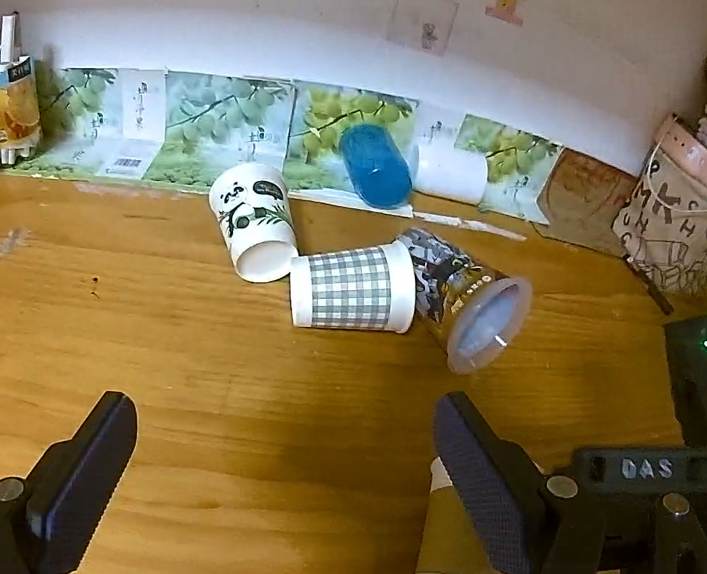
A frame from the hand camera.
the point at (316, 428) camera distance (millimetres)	289
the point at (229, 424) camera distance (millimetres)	274
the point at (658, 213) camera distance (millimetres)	532
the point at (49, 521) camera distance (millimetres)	58
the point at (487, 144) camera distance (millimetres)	553
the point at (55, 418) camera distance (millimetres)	235
